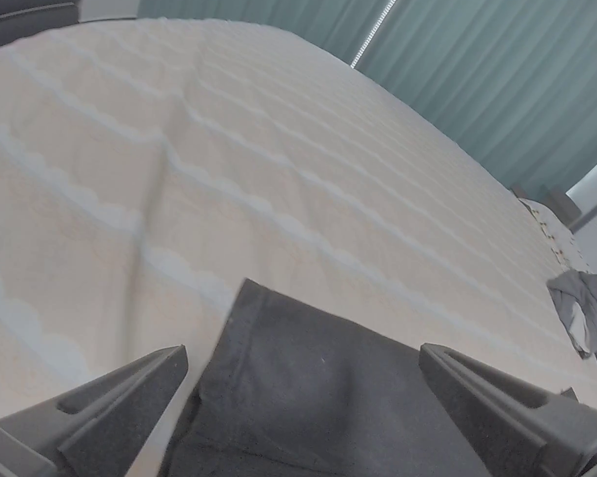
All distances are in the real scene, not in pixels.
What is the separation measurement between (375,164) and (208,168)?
0.248 meters

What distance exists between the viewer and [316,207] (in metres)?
0.224

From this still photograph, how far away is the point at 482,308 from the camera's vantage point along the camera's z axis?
0.260 metres

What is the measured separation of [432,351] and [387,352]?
2.87 inches

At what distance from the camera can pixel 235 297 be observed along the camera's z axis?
0.465ft

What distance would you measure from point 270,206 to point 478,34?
1.608 m

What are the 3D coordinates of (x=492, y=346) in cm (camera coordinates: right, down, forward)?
(21.5, 12.3, 22.7)

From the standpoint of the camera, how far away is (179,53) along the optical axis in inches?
11.80

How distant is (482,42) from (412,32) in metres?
0.394

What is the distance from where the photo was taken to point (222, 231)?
16.1 centimetres

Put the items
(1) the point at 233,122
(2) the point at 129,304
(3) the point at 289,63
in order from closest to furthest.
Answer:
(2) the point at 129,304, (1) the point at 233,122, (3) the point at 289,63

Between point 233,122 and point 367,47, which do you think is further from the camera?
point 367,47

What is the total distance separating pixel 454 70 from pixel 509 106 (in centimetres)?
40.6

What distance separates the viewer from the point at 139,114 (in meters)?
0.187

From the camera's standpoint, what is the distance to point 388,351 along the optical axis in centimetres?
15.1

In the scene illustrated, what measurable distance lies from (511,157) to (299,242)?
1828mm

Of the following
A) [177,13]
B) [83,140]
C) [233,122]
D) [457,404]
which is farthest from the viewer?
[177,13]

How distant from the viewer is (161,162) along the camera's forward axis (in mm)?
168

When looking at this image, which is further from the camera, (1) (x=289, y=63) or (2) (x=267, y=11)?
(2) (x=267, y=11)

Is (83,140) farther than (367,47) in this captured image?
No

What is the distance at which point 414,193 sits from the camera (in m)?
0.357

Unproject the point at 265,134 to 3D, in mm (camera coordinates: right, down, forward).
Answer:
(-36, -113, 261)

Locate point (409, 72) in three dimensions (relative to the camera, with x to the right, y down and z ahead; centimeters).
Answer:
(62.5, -92.9, 118.2)
